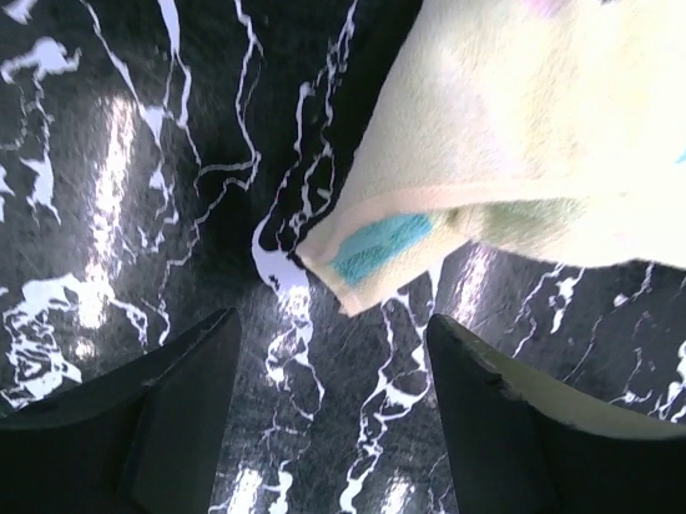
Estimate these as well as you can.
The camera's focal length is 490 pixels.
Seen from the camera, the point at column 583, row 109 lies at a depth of 14 centimetres.
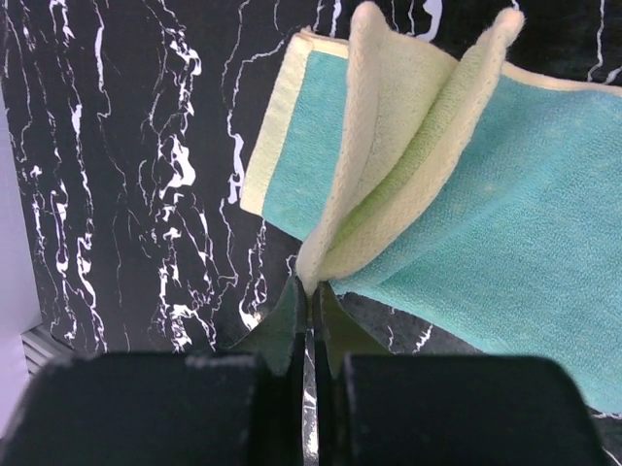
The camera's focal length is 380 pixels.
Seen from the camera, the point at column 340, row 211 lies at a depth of 14 centimetres.
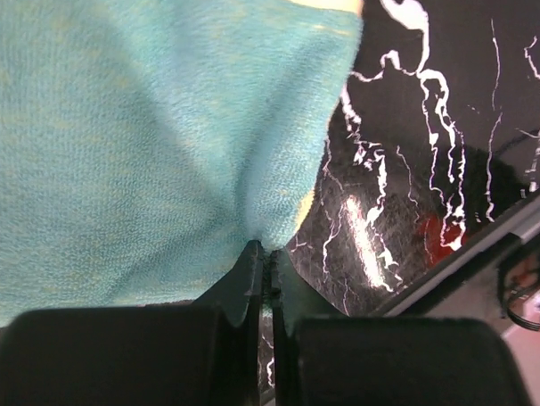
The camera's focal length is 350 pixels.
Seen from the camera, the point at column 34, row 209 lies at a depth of 11 centimetres.
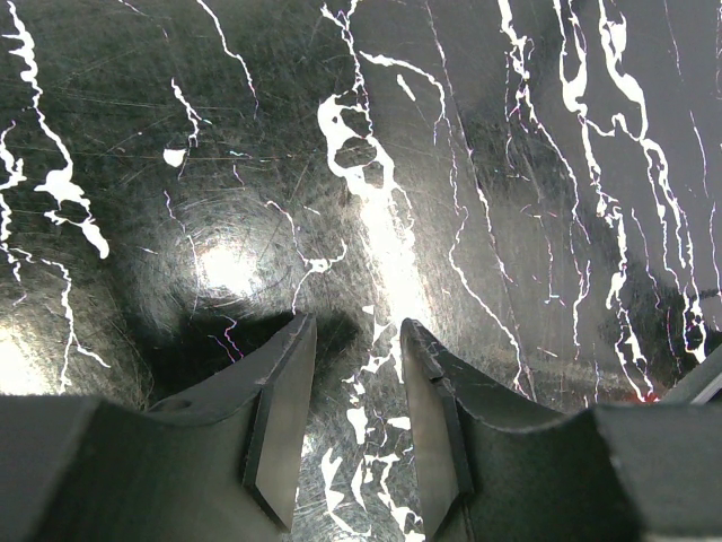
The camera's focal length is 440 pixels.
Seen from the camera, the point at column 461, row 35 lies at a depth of 18 centimetres.
